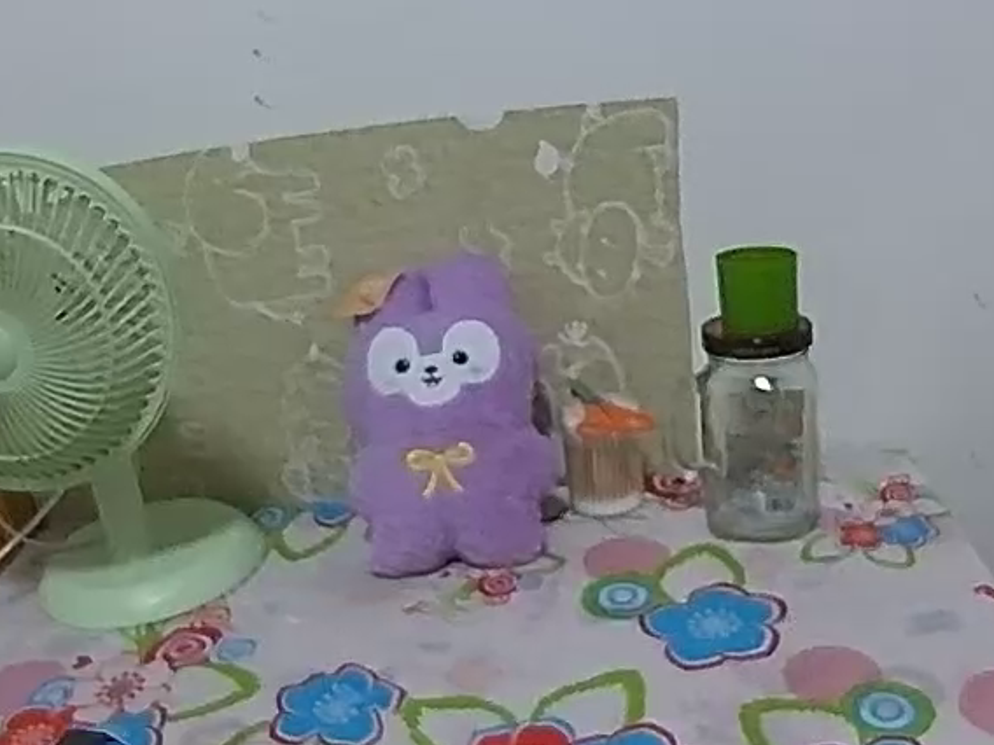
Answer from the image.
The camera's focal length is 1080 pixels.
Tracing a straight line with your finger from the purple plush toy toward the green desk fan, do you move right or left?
Left
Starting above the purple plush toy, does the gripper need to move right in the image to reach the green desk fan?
No
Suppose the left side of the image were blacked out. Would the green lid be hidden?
No
